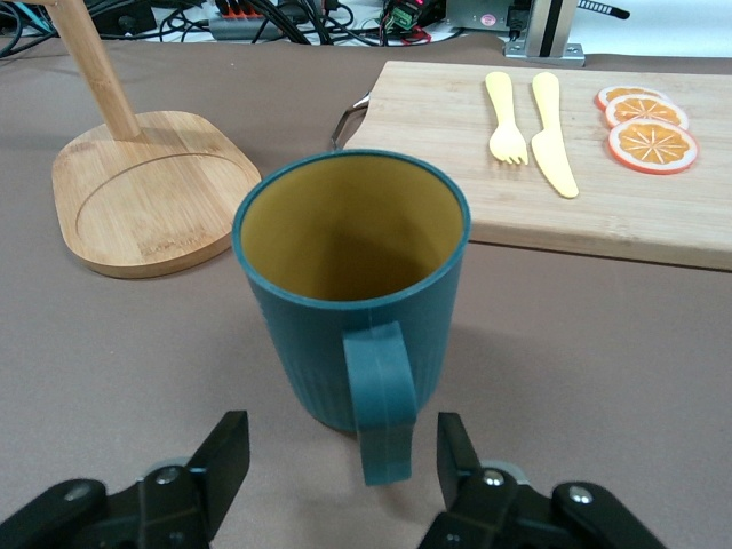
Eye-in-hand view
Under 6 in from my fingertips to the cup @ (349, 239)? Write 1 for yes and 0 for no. 1
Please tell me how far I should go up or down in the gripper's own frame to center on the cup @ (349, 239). 3.0 in up
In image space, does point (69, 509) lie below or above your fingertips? below
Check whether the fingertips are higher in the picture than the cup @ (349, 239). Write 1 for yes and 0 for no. 0
